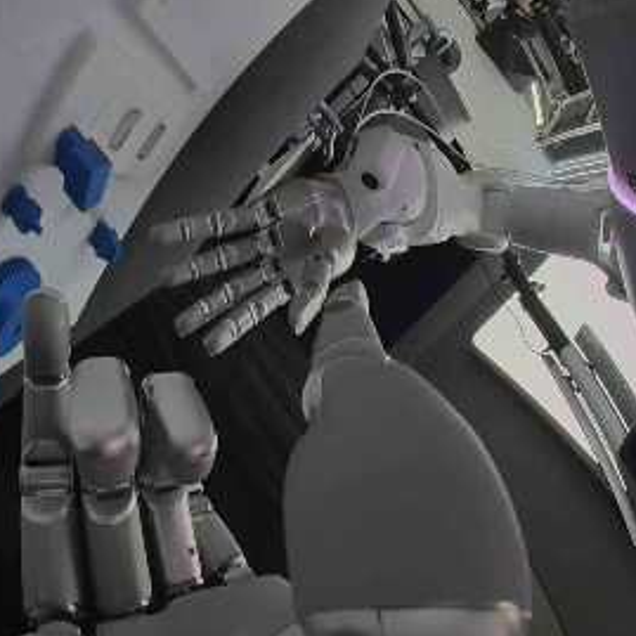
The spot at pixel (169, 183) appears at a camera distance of 0.29 metres.
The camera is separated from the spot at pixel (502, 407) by 1.99 metres.
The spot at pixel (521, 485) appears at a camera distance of 1.56 metres.
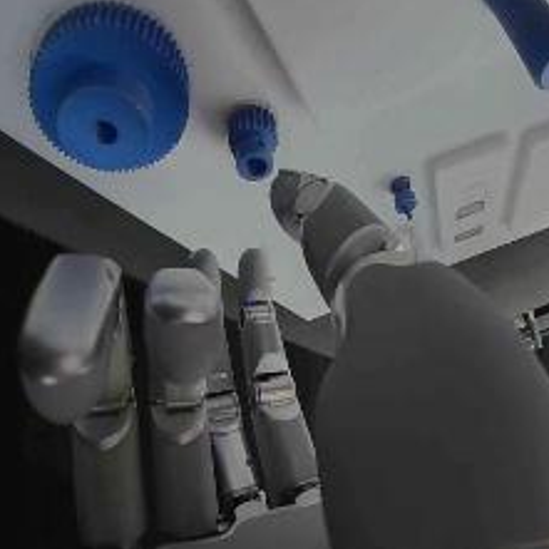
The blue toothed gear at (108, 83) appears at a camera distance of 0.10 metres.
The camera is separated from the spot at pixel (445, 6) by 0.09 metres.
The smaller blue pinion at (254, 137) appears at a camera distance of 0.13 metres.
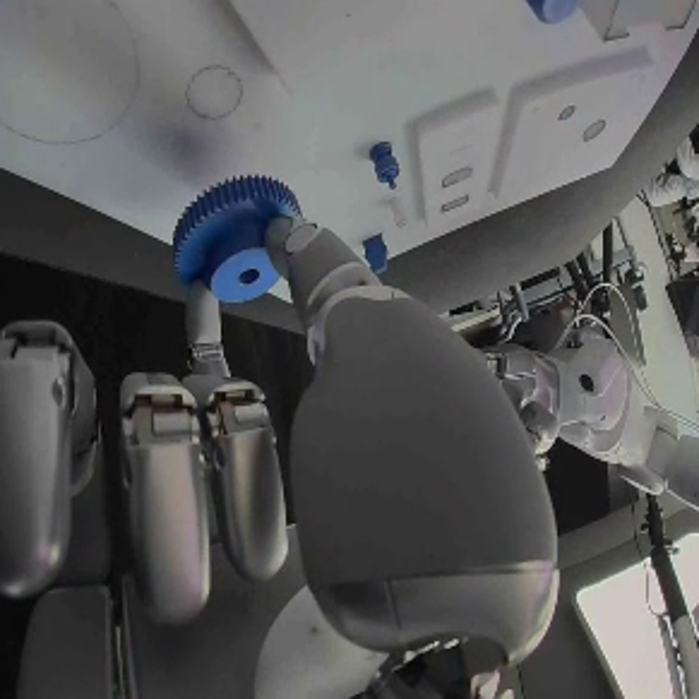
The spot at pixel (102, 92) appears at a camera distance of 0.08 metres.
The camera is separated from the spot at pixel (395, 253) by 0.32 metres.
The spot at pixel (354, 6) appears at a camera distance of 0.08 metres.
